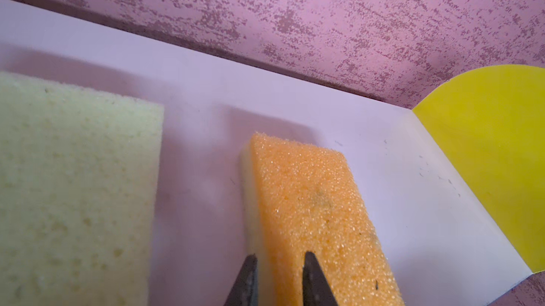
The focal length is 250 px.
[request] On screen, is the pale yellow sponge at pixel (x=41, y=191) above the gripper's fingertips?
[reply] yes
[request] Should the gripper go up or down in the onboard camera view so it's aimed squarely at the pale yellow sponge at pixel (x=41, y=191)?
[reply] up
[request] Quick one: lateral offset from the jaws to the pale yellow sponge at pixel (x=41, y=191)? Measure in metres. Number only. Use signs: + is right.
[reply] -0.072
